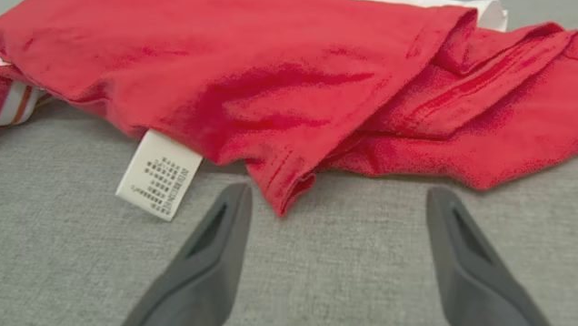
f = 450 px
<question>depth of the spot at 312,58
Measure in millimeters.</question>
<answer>184 millimeters.</answer>
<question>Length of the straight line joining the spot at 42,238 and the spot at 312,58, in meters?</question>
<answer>0.136 meters.</answer>
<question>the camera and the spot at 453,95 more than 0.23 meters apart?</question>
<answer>No.</answer>
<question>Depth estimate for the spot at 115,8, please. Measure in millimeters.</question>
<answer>237 millimeters.</answer>
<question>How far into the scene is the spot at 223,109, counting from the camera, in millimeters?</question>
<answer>187 millimeters.</answer>
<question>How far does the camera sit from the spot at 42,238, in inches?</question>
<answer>7.7 inches.</answer>
